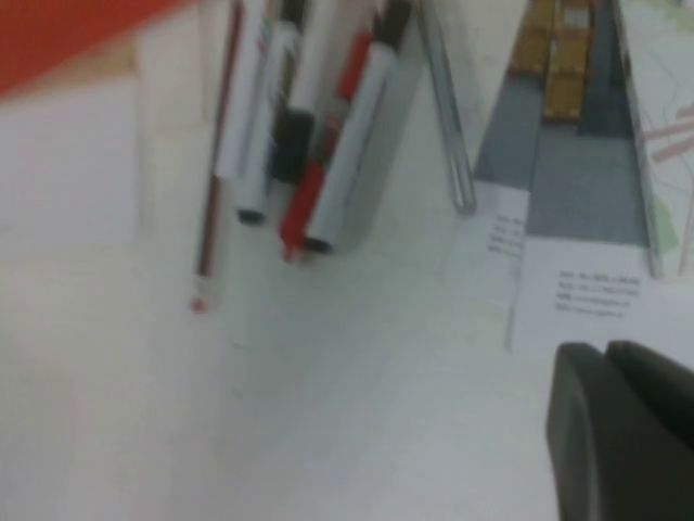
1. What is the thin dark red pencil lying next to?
It is lying next to a group of markers.
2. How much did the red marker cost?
Can't tell from the photo.
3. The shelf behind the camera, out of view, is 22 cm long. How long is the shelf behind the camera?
22 cm
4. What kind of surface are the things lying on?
A plain whitish, flat surface.
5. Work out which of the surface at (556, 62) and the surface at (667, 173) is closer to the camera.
surface at (667, 173)
